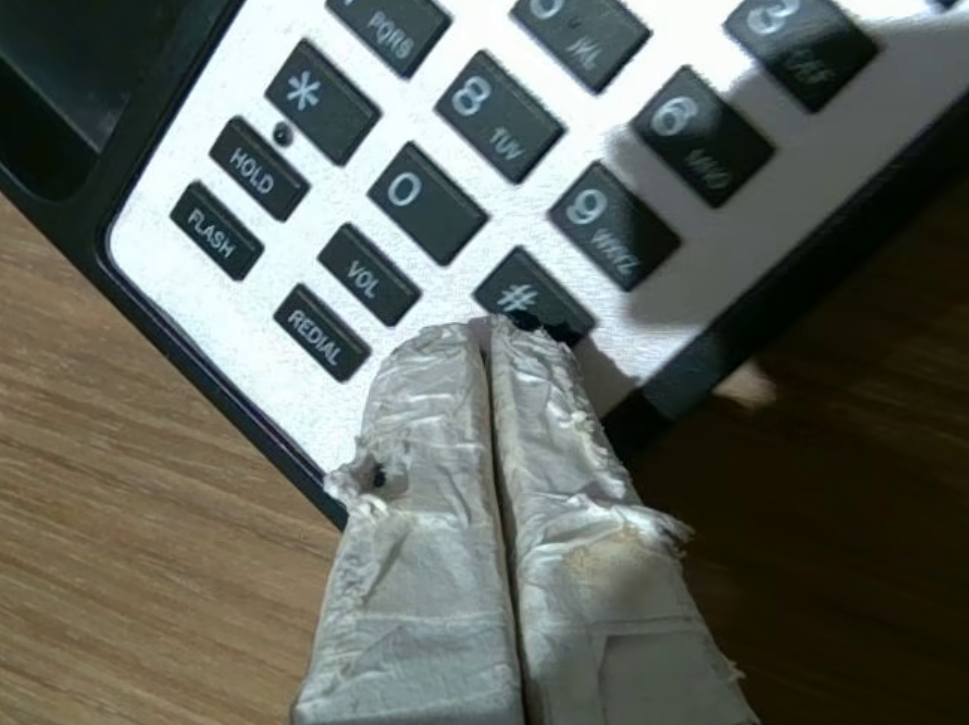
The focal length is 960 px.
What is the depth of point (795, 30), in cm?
10.4
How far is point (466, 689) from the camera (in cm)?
7.7
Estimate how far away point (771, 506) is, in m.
0.15
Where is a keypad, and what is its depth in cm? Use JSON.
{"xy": [484, 106], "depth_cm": 11.9}
